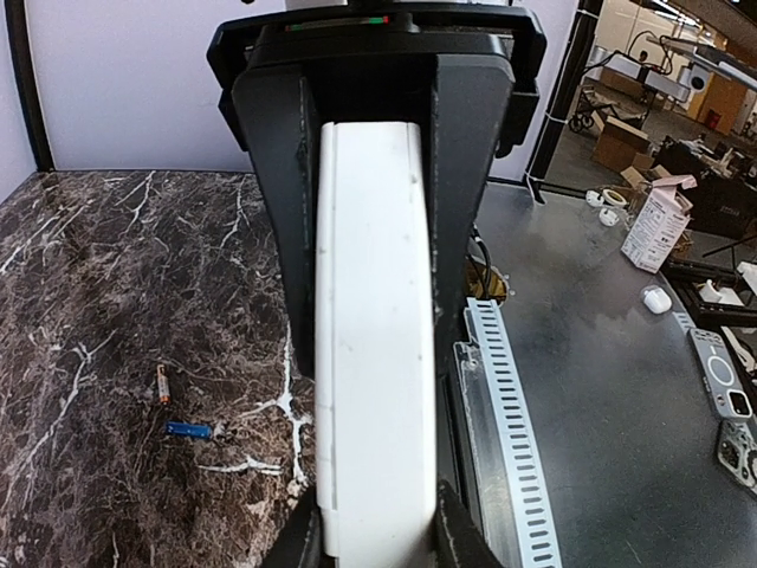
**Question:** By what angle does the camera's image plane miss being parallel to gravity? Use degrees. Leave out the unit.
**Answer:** 42

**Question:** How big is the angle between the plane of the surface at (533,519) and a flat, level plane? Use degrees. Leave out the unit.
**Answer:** 0

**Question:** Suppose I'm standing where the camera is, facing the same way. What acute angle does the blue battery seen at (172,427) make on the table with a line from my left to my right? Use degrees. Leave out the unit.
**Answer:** 4

